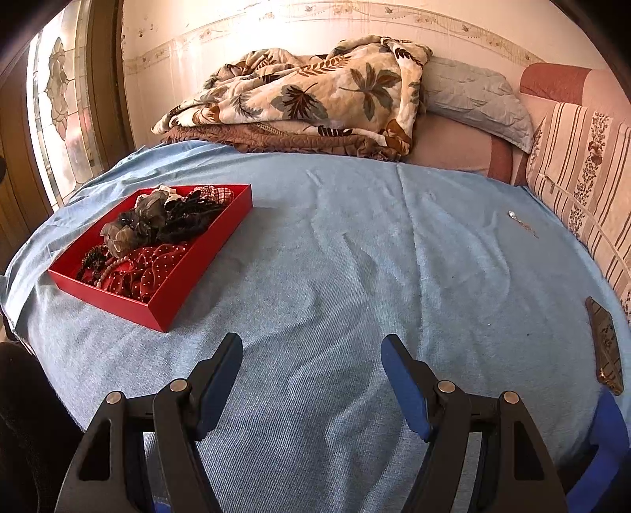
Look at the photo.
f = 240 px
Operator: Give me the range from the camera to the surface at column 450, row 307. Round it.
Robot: About 20 cm.
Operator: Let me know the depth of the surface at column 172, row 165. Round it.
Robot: About 53 cm.
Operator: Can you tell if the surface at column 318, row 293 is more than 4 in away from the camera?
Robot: Yes.
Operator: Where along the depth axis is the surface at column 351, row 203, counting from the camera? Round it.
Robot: About 35 cm.
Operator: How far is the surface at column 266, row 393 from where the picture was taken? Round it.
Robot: About 15 cm.
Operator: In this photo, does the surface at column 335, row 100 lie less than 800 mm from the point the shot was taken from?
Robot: Yes.
